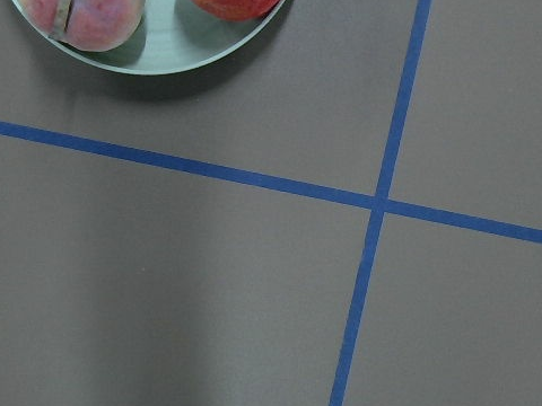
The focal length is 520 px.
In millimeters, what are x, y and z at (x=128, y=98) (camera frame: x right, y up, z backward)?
(-109, 79, -392)

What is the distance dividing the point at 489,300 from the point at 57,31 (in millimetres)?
365

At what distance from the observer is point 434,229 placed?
405mm

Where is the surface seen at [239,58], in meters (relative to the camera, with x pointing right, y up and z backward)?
(-0.024, 0.110, -0.395)

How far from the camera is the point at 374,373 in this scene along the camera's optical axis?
406 mm

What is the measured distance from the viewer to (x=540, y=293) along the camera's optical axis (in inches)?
16.13

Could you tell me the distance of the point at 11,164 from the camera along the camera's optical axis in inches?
15.32

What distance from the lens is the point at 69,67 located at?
1.278 feet

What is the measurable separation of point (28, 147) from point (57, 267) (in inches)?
3.74

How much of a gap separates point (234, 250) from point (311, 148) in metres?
0.098

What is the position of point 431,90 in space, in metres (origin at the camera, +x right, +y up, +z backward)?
(0.121, 0.085, -0.402)

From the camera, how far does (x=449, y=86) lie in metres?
0.402

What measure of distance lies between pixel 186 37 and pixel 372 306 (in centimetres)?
24.6

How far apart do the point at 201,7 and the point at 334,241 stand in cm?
19.5

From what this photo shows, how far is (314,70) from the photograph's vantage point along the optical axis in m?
0.398

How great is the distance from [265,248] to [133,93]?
0.156 meters

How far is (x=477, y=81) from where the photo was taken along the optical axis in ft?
1.323

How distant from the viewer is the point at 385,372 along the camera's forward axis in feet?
1.332
